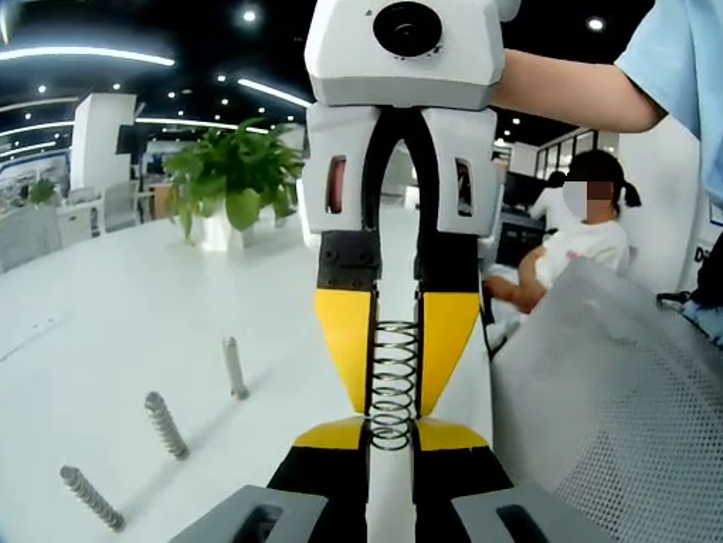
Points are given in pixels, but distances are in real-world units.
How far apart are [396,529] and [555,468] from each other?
0.125 m

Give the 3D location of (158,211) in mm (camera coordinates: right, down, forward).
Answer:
(-2872, -869, 3469)

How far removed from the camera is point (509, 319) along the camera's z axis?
0.819 m

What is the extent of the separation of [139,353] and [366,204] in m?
0.318

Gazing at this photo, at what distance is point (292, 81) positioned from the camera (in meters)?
4.437

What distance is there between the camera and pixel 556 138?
4395 millimetres

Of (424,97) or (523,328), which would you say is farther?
(523,328)

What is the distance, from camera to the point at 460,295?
0.102 meters

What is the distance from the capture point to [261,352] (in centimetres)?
30.6

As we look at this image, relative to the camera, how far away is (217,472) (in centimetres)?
15.8

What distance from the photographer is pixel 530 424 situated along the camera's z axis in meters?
0.199

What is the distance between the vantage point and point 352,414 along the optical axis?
0.232 metres

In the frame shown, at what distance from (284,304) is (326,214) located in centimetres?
33.3

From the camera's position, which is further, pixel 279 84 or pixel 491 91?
pixel 279 84

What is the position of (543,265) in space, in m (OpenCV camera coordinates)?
(0.629, -0.027, 0.906)

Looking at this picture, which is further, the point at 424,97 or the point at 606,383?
the point at 606,383

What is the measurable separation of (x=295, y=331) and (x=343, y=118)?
0.933 feet
